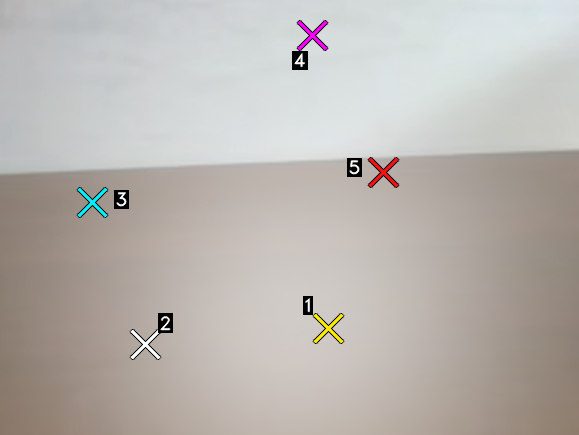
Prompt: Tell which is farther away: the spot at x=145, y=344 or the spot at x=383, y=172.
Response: the spot at x=383, y=172

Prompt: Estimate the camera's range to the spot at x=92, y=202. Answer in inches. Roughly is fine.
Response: 22 inches

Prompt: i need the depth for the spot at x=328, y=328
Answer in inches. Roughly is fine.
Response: 17 inches

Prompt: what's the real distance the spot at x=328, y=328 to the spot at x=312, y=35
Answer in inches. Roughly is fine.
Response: 10 inches

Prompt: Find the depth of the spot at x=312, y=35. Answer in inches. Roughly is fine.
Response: 23 inches

